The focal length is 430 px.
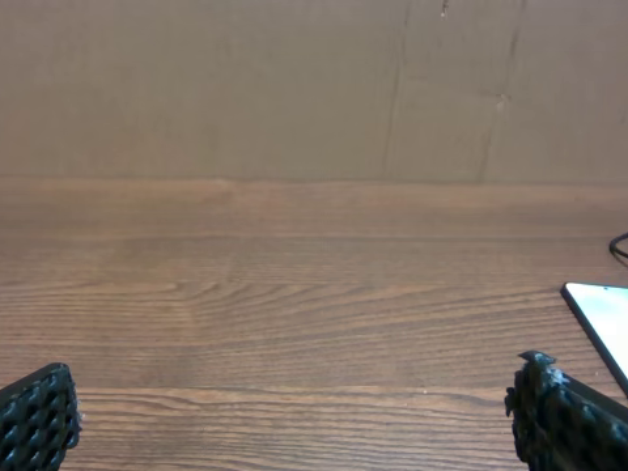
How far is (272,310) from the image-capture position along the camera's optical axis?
36.9cm

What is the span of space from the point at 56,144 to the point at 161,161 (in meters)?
0.146

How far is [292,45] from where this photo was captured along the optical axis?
536 mm

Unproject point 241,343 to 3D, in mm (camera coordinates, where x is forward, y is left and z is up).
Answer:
(332, 58, -85)

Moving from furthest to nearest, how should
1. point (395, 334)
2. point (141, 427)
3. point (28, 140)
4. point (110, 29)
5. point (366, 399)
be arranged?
1. point (28, 140)
2. point (110, 29)
3. point (395, 334)
4. point (366, 399)
5. point (141, 427)

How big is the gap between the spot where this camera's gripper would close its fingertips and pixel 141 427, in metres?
0.215

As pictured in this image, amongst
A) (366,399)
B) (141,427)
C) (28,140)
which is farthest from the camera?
(28,140)

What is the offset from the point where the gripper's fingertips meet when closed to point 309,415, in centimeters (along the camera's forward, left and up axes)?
(18.5, -0.5, -8.5)

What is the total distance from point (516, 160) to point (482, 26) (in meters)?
0.196

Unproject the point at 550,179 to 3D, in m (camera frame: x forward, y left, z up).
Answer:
(0.660, -0.351, 0.083)

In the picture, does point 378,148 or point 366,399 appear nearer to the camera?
point 366,399

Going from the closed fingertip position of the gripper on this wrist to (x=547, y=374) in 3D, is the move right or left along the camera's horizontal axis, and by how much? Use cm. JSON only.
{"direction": "right", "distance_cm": 5.5}

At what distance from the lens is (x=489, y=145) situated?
0.625 metres

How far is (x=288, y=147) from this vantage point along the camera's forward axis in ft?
1.961

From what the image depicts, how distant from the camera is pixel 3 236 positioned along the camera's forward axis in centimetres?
44.5

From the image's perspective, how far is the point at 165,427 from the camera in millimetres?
264

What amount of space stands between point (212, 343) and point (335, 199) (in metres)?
0.294

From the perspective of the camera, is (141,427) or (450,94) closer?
(141,427)

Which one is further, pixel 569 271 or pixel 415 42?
pixel 415 42

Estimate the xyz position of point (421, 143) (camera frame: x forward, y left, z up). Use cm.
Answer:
(61.4, -15.1, 13.0)

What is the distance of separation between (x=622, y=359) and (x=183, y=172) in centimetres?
52.9

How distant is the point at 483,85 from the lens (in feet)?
1.917

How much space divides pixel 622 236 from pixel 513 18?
29.4 cm

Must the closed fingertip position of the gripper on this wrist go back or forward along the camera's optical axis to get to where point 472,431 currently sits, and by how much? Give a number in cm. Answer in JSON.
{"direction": "forward", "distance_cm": 18.5}

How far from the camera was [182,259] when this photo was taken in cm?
42.6

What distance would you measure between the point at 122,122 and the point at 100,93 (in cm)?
4.4

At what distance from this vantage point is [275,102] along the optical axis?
56.7 cm
